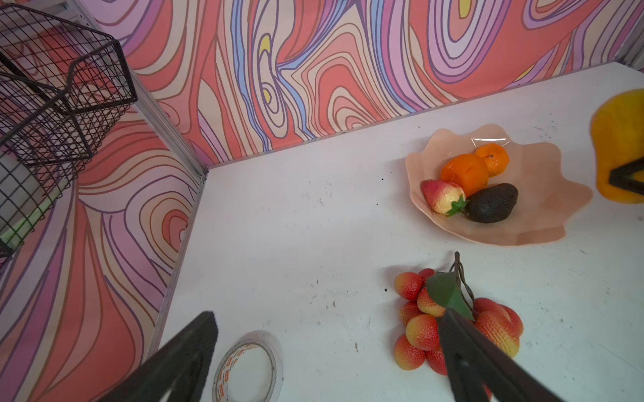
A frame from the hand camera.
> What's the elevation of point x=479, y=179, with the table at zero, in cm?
6.1 cm
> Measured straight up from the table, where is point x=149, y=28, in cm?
30.4 cm
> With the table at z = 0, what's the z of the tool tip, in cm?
27.4 cm
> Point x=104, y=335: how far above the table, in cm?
4.0 cm
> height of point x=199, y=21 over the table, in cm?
29.2 cm
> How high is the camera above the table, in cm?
37.6 cm
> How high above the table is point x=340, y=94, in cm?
8.2 cm
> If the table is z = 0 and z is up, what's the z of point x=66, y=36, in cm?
33.5 cm
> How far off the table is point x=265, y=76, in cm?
16.8 cm
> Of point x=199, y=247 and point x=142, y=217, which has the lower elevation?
point x=199, y=247
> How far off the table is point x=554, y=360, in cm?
0.0 cm
